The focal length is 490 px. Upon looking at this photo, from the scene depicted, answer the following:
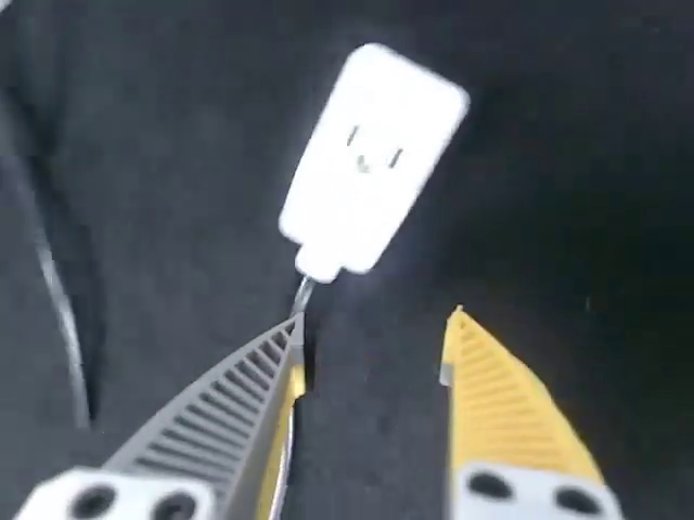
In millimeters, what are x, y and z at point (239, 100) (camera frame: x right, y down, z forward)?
(-28, -45, 144)

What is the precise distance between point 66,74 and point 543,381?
0.171m

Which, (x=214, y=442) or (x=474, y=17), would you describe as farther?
(x=474, y=17)

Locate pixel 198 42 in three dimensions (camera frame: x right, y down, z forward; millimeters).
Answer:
(-39, -61, 143)

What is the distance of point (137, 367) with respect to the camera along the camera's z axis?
0.556 feet

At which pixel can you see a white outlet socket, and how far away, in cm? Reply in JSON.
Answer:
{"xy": [369, 163], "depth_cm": 12.7}

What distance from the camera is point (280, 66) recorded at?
140 millimetres

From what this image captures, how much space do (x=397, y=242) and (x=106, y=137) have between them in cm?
9.6

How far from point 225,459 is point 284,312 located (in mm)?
75

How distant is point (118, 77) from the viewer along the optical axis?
15.0cm

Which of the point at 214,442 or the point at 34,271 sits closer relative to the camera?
the point at 214,442

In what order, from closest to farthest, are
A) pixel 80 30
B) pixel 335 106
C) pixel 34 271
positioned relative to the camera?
1. pixel 335 106
2. pixel 80 30
3. pixel 34 271

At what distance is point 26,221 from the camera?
16.6 centimetres

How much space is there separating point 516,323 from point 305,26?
0.103 m

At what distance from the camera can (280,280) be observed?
0.503 ft

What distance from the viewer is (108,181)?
0.157 metres

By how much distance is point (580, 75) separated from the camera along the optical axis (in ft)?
0.416

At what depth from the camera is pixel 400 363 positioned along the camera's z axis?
0.498 ft
